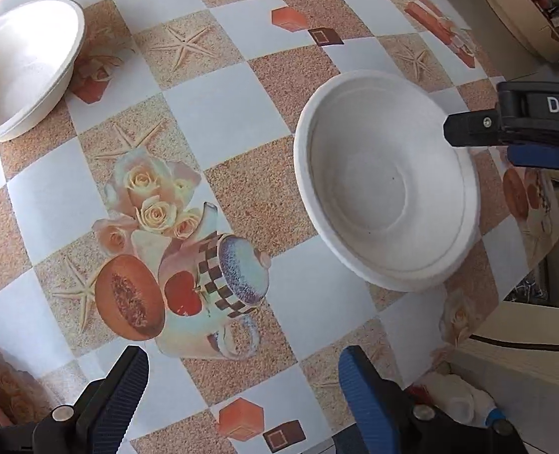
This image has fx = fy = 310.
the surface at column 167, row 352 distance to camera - 16 centimetres
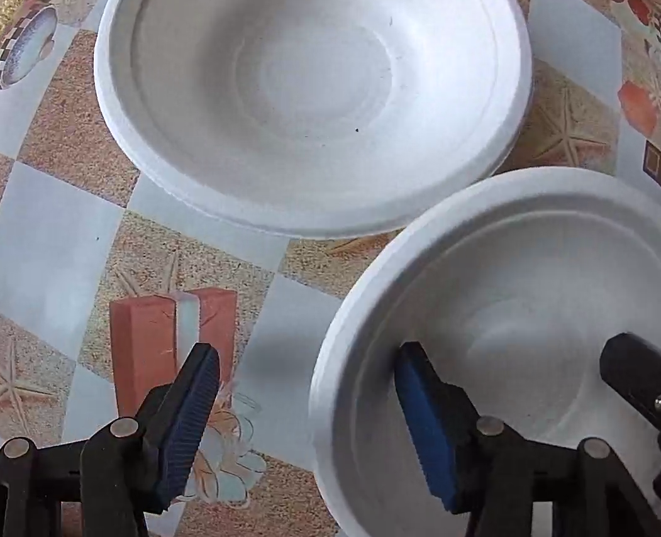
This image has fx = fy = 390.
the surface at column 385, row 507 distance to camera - 10 centimetres
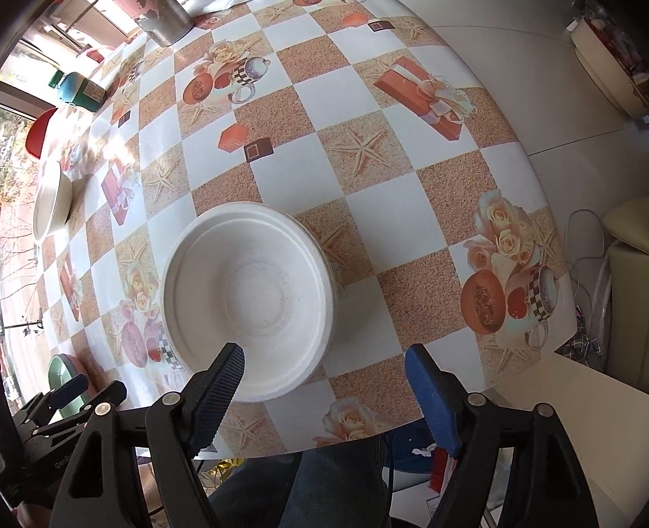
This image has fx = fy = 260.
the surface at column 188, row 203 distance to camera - 21 centimetres
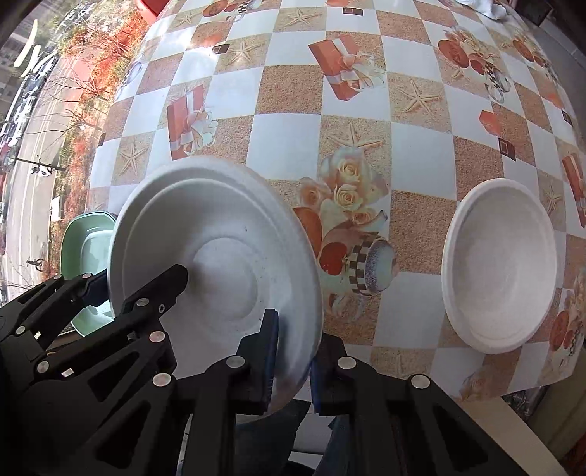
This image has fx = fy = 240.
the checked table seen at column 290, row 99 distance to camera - 20 centimetres
